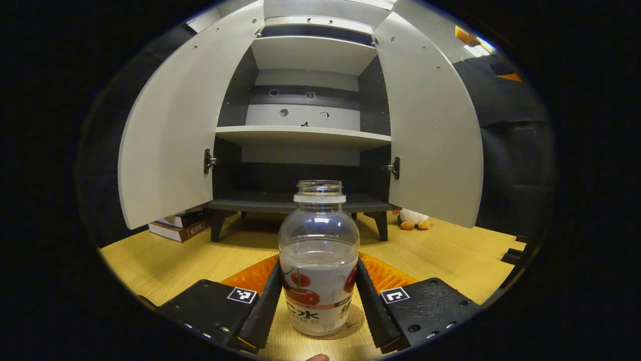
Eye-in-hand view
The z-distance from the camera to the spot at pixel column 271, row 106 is 57.4 cm.
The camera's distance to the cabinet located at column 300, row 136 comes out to 38.6 cm.
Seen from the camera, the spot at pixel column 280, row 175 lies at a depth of 59.8 cm.
